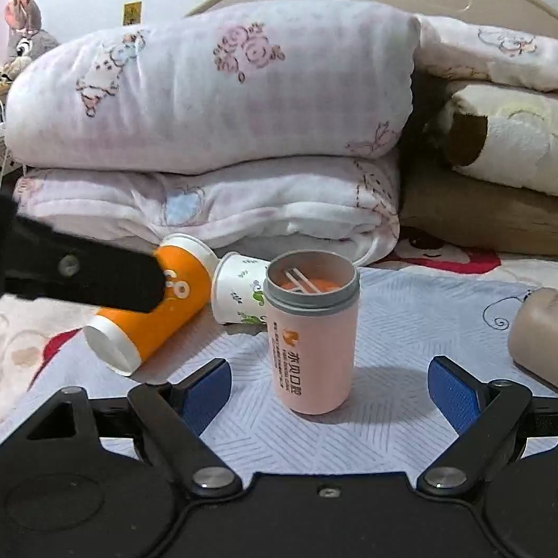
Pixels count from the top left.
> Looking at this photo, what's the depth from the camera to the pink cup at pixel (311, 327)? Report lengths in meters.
approximately 0.234 meters
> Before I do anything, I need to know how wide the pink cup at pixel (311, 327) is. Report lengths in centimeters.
approximately 5.6 centimeters
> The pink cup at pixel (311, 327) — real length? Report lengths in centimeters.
approximately 11.8 centimeters
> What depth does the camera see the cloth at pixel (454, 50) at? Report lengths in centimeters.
approximately 46.3 centimeters
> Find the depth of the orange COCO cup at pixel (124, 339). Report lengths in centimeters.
approximately 29.0 centimeters
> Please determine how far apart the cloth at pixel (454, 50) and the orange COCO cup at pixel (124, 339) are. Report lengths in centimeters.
approximately 53.4 centimeters
